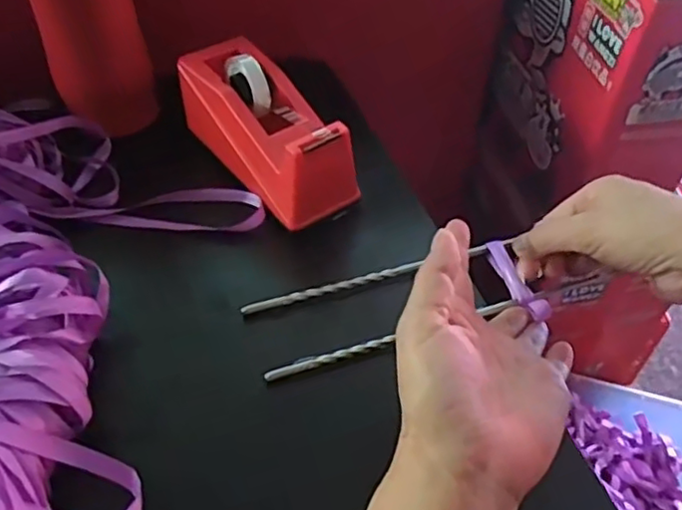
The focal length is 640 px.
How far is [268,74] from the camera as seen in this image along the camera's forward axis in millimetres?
460

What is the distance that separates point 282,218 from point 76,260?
13.3cm

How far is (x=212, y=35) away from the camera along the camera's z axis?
570 mm

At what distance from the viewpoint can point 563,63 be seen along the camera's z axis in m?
0.582

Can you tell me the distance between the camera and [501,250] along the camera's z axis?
1.392 feet

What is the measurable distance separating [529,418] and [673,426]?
0.591m

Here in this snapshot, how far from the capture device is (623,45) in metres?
0.492

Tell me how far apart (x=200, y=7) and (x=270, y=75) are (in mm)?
150

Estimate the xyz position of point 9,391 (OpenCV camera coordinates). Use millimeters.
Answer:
(-161, 67, 312)

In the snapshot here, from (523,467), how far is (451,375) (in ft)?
0.159

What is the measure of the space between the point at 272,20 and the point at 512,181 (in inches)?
12.30

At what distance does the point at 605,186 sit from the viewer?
373 millimetres

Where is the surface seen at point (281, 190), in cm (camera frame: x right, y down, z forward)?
(-3.9, -4.3, 42.4)

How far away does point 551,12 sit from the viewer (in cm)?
59.1

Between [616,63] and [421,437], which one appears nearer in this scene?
[421,437]

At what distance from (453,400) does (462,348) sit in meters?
0.027

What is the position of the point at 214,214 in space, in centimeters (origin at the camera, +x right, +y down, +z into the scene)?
(-8.9, -2.9, 45.4)

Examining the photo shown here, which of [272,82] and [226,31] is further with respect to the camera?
[226,31]

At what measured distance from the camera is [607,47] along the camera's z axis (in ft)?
1.676

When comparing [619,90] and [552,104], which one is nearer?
[619,90]

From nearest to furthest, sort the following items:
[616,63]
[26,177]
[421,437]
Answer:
[421,437] → [26,177] → [616,63]

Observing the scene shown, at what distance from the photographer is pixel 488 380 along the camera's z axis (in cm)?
28.6

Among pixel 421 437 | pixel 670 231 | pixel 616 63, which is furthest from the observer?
pixel 616 63
